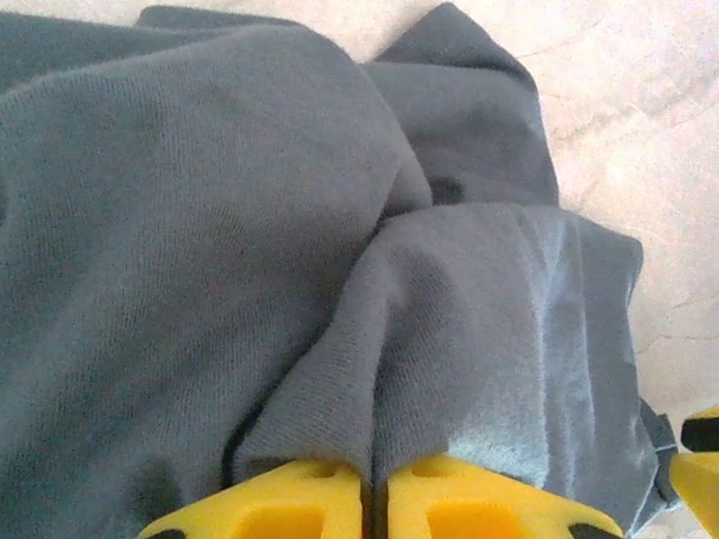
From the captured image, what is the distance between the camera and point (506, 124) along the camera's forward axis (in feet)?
0.69

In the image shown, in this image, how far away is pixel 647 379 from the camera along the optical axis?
28.8cm

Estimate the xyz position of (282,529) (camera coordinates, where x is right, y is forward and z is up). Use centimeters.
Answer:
(-1.0, 7.2, -3.4)

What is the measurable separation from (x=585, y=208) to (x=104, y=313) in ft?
0.75

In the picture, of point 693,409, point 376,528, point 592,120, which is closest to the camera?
point 376,528

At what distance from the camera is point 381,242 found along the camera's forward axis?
107 mm

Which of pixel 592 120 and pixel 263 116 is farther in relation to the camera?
pixel 592 120

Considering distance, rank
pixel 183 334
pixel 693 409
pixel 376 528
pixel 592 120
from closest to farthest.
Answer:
pixel 376 528, pixel 183 334, pixel 592 120, pixel 693 409

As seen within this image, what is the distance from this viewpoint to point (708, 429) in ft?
0.87

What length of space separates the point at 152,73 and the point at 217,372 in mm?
55

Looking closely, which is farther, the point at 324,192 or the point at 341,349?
the point at 324,192

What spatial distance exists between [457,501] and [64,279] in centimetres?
7.2

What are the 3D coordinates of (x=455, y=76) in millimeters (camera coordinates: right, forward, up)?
(36, 202, 72)

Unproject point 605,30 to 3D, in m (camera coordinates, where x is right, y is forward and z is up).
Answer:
(0.118, 0.257, 0.115)

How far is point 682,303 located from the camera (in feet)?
0.97

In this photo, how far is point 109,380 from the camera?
0.295ft

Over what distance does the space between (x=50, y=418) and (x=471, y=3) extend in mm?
214

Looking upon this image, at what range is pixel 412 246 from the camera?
0.346 feet

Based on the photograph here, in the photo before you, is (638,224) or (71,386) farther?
(638,224)

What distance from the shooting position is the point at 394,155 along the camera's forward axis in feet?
0.41

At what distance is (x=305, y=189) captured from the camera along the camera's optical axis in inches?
4.16

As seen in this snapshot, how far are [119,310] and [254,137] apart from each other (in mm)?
39
